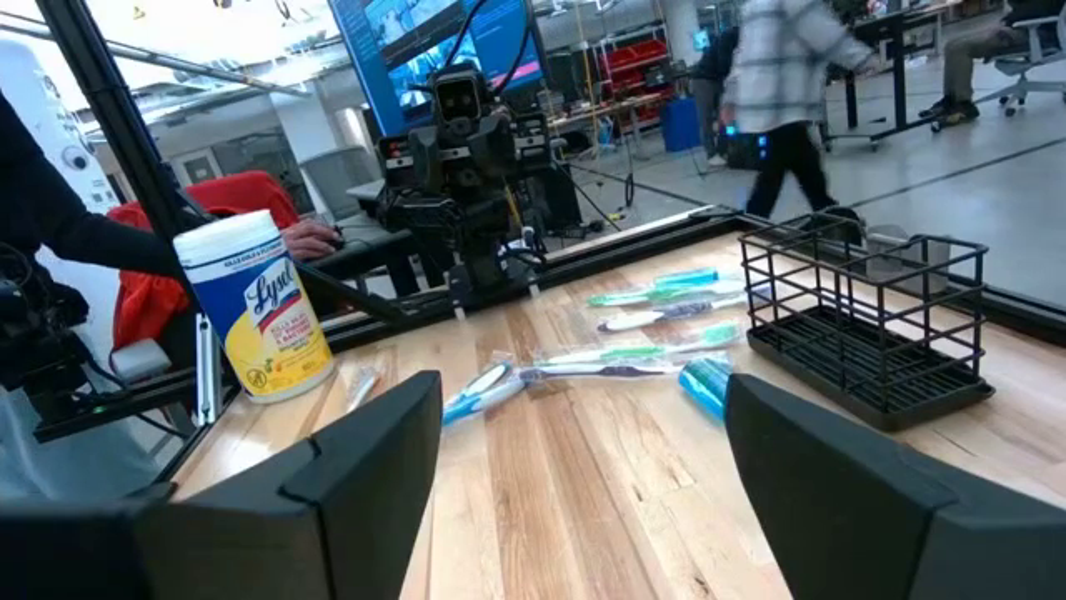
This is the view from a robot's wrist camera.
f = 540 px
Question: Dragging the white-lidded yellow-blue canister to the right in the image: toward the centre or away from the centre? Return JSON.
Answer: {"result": "toward the centre"}

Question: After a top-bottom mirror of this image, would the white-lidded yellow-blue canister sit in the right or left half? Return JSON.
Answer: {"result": "left"}

